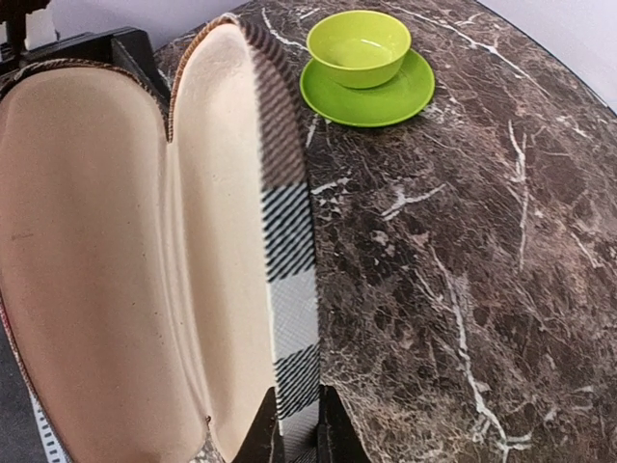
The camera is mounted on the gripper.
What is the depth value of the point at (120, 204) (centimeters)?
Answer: 9.6 cm
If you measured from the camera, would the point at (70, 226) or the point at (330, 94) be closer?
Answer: the point at (70, 226)
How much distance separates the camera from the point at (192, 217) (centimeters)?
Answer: 10.0 cm
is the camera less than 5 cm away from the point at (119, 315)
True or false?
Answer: false
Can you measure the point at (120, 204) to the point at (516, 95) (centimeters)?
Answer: 41.0 cm
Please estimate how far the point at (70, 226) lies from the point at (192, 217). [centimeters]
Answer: 4.0 cm
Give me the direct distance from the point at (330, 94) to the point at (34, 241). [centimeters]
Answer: 33.5 cm
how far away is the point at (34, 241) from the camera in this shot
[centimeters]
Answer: 7.9 cm
